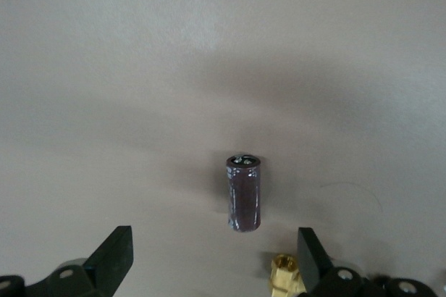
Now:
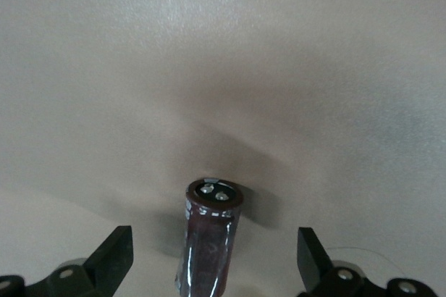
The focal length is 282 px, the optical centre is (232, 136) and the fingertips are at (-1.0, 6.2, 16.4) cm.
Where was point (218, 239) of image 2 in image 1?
[250, 187]
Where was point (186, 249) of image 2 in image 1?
[231, 197]
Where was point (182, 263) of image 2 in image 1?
[232, 208]
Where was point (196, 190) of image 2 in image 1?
[231, 161]
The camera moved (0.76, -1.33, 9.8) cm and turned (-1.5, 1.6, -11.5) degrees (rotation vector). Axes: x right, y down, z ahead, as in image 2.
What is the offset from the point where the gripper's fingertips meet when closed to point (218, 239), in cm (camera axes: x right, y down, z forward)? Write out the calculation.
Same point in image 1: (250, 187)
Lens distortion: small
Without the rotation = (250, 187) rotated by (1.5, -1.6, 11.5) degrees = (232, 181)
Parallax in y = 181 − 239 = -58 px
Pixels from centre = 181 − 136 = 45 px
Depth = (focal length × move down − pixels from centre × move ahead) / parallax = (282 × (-1.33) − 45 × 9.8) / (-58) = (-375.06 − 441) / (-58) = -816.06 / (-58) = 14.1 cm
Right of the camera = (x − centre x) × depth / focal length = (218 − 232) × 14.1 / 282 = -0.7 cm
Down from the camera = (y − centre y) × depth / focal length = (239 − 136) × 14.1 / 282 = 5.1 cm
Offset = (right, down, depth) − fingertips = (-0.7, 5.1, 14.1) − (-1.0, 6.2, 16.4) = (0.3, -1.1, -2.3) cm
Would closing now pinch that exact spot? maybe
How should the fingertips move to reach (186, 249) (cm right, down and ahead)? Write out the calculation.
Same point in image 1: (231, 197)
Lens distortion: small
Without the rotation = (231, 197) rotated by (1.5, -1.6, 11.5) degrees = (212, 187)
Parallax in y = 187 − 249 = -62 px
Pixels from centre = 187 − 136 = 51 px
Depth = (focal length × move down − pixels from centre × move ahead) / parallax = (282 × (-1.33) − 51 × 9.8) / (-62) = (-375.06 − 499.8) / (-62) = -874.86 / (-62) = 14.1 cm
Right of the camera = (x − centre x) × depth / focal length = (186 − 232) × 14.1 / 282 = -2.3 cm
Down from the camera = (y − centre y) × depth / focal length = (249 − 136) × 14.1 / 282 = 5.6 cm
Offset = (right, down, depth) − fingertips = (-2.3, 5.6, 14.1) − (-1.0, 6.2, 16.4) = (-1.3, -0.6, -2.3) cm
Would closing now pinch that exact spot? yes
